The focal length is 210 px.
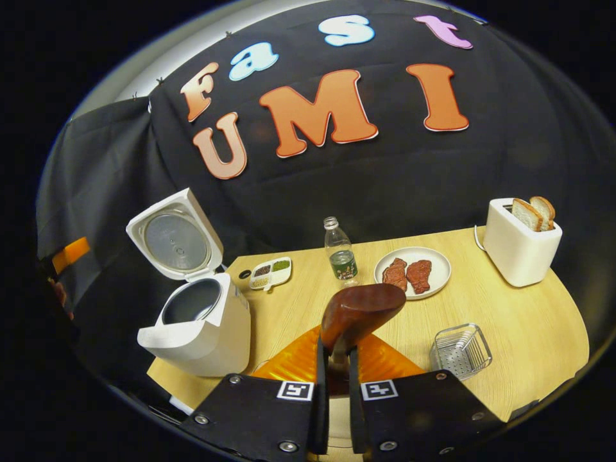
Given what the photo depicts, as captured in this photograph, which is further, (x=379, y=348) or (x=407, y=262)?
(x=407, y=262)

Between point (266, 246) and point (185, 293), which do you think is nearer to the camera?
point (185, 293)

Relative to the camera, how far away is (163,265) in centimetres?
48.4

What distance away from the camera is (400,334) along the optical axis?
1.085 ft

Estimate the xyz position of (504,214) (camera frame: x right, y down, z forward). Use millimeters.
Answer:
(428, -46, 299)

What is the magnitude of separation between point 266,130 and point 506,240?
0.826m

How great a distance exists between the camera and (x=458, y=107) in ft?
1.311

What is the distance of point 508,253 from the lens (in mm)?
284

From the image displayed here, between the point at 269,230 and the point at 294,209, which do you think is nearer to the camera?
the point at 294,209

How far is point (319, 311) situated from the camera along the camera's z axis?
0.480 meters

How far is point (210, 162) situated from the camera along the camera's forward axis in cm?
84.2

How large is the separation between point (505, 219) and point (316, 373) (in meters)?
0.487

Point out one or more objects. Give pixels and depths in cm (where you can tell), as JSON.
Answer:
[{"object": "clear chopstick holder", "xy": [460, 350]}, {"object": "wooden spoon", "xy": [362, 310], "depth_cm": 6.6}, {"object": "rice cooker", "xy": [198, 321]}]

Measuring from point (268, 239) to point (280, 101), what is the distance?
2.238ft

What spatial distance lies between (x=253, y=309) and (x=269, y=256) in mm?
335

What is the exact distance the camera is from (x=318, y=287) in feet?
1.890

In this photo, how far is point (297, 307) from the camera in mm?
521

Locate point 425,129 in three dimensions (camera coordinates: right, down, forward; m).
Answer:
(0.350, -0.364, 0.492)
